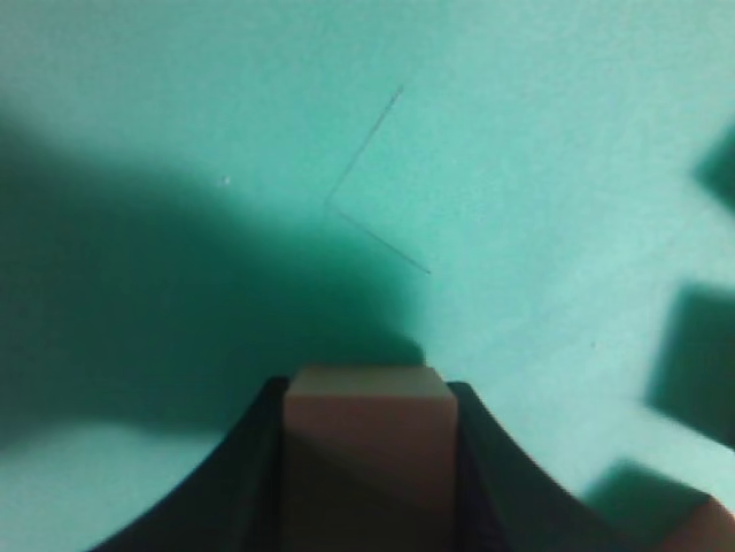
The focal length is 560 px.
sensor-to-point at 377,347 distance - 13.1 cm
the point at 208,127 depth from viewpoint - 12.2 cm
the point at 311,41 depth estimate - 11.8 cm
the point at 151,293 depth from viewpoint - 12.9 cm
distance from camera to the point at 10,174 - 12.4 cm
